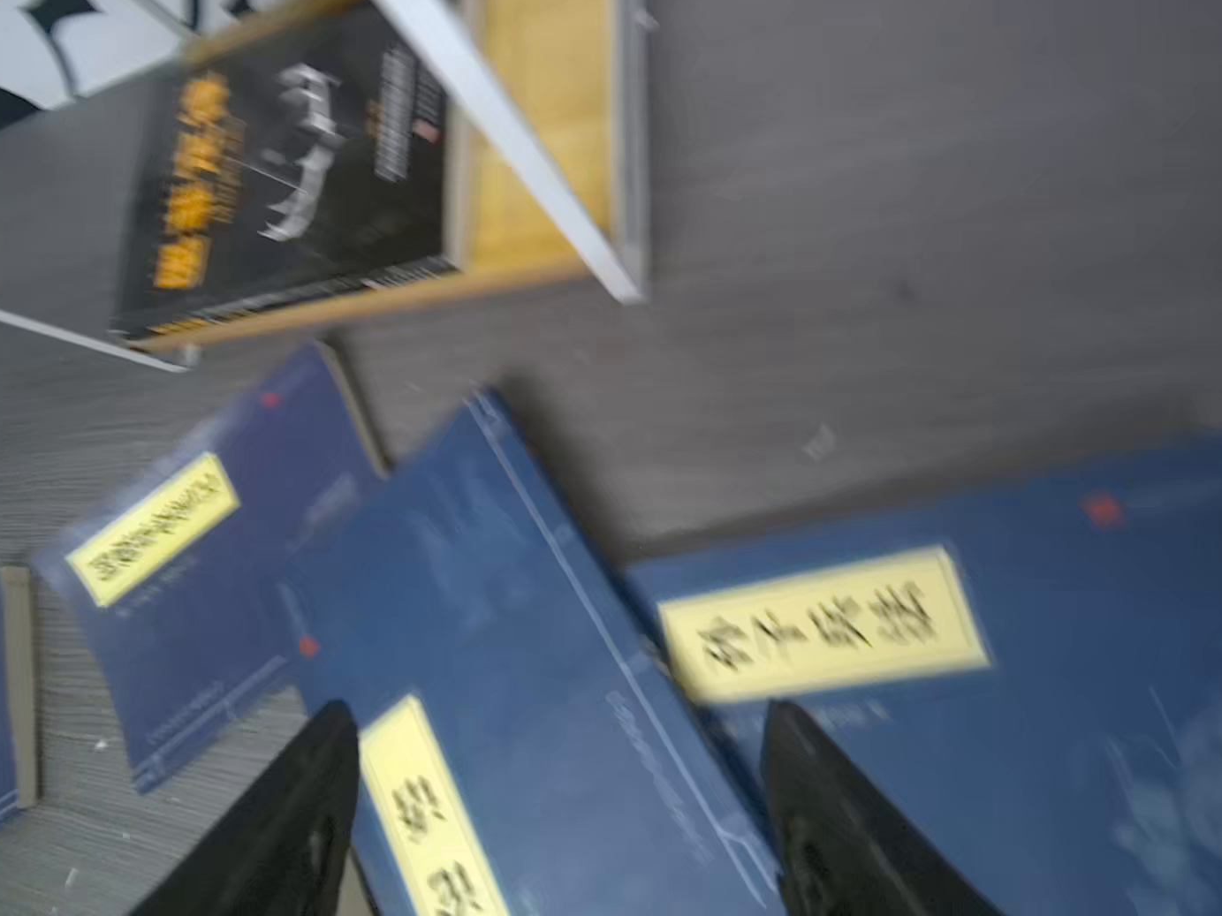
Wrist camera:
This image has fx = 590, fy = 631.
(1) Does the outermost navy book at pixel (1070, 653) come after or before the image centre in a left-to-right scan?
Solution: after
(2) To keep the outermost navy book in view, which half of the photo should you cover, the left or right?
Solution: left
